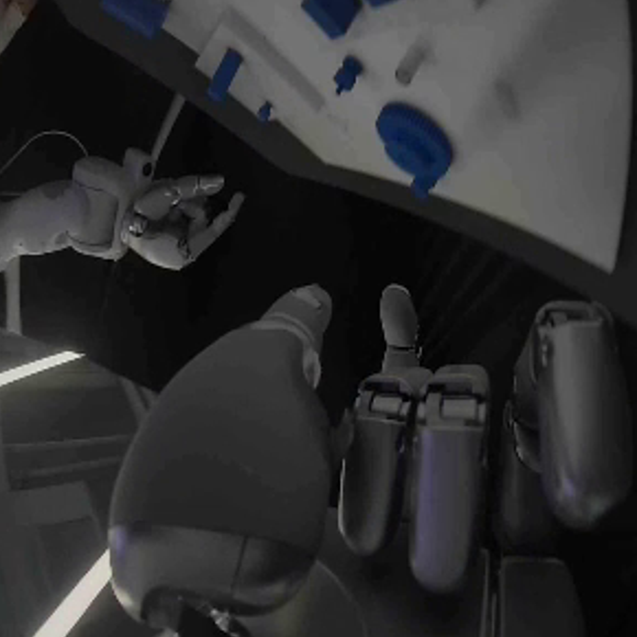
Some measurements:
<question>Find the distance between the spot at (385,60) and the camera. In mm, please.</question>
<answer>Approximately 149 millimeters</answer>
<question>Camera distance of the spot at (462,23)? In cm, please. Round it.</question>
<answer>Approximately 9 centimeters</answer>
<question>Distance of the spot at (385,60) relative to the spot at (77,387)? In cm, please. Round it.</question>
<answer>Approximately 302 centimeters</answer>
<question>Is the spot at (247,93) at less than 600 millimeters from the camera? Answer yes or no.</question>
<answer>Yes</answer>
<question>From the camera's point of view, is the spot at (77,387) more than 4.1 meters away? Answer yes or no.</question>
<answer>No</answer>
